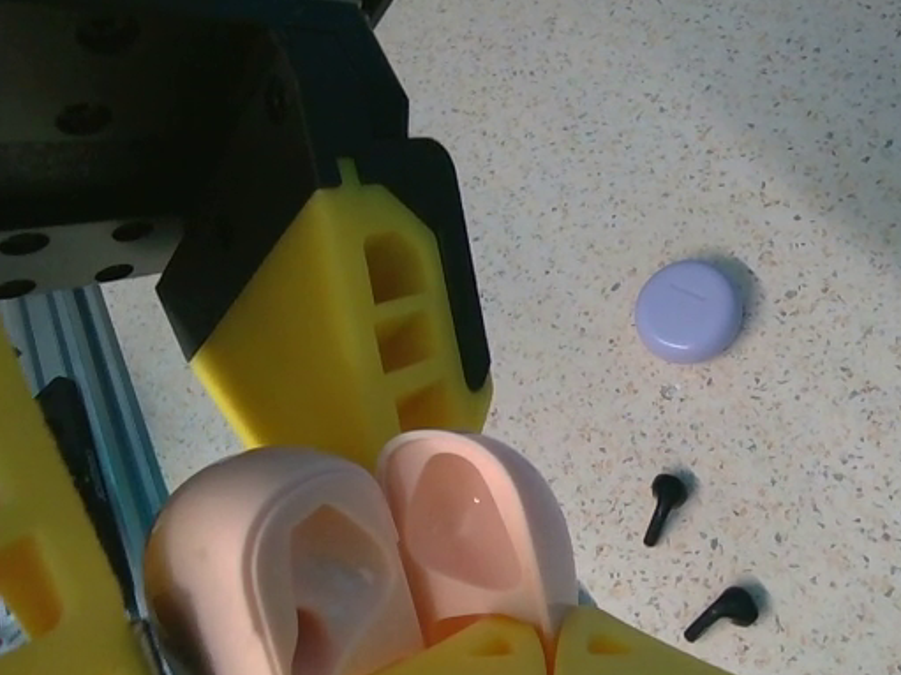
Q1. For someone facing the lens head-on, which arm, right or left, would have to reach across their body to touch the black earbuds at 665,504?
A1. Right.

Q2. Suppose a sheet of paper hides the photo's right half. Would most of the lavender case at 690,309 be hidden?
A2. Yes.

